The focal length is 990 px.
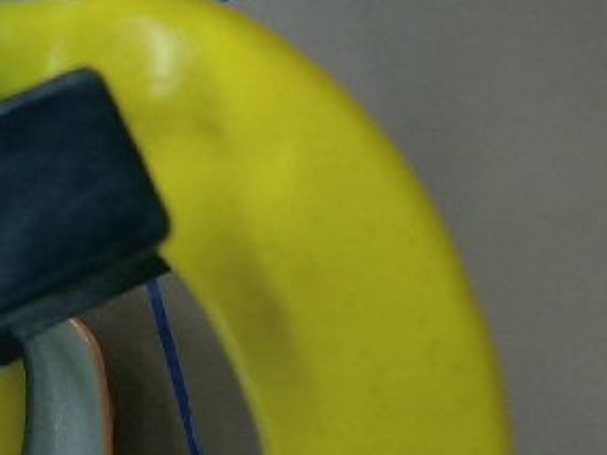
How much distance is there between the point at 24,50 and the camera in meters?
0.131

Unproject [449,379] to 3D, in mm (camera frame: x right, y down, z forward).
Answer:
(16, 17, 113)

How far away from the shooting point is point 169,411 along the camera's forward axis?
1.860 ft

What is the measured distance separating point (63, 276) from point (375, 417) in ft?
0.129

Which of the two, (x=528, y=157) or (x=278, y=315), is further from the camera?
(x=528, y=157)

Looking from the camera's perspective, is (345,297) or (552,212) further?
(552,212)

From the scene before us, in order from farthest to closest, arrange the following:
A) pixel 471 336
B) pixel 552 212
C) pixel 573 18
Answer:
pixel 552 212, pixel 573 18, pixel 471 336

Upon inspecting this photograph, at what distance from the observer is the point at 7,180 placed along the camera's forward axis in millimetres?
94

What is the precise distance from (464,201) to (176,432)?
0.794 feet

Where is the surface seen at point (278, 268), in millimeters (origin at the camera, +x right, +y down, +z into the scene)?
(-3, 5, 113)

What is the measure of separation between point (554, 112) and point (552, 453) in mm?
140

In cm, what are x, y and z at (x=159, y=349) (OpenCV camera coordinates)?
(-8.0, 6.7, 56.1)

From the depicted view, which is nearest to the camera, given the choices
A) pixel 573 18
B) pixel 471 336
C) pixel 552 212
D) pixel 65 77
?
pixel 65 77

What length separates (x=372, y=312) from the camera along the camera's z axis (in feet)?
0.370

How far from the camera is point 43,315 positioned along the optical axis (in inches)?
3.95

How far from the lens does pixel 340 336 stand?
0.368 ft

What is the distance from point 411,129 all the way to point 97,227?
1.106ft

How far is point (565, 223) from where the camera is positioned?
0.384 metres

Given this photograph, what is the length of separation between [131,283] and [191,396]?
1.478 feet

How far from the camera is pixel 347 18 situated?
43.0 centimetres

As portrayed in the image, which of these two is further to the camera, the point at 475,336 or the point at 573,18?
the point at 573,18

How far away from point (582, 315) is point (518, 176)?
59 millimetres

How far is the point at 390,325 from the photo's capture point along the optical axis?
113 mm
